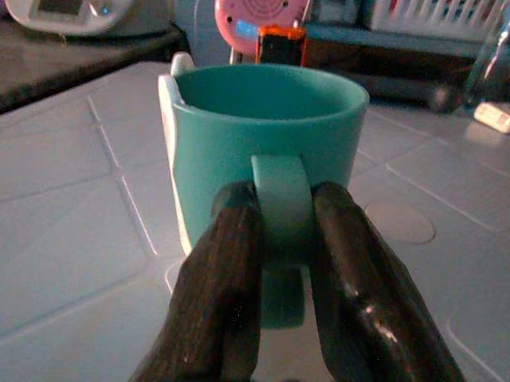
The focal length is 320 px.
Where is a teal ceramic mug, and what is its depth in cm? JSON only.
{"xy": [279, 126], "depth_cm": 9.2}
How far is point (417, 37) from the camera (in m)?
0.478
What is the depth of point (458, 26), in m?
0.463
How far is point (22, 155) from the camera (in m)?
0.250
